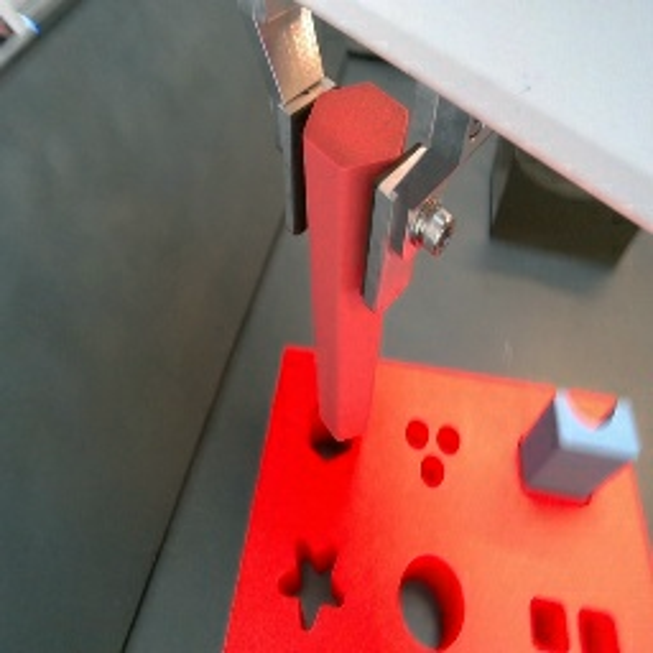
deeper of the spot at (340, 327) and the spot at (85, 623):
the spot at (85, 623)
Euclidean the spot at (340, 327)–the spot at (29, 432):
7.8 inches
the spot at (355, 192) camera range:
4.7 inches
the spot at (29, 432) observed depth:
9.2 inches
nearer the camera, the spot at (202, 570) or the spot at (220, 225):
the spot at (202, 570)
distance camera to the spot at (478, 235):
15.9 inches
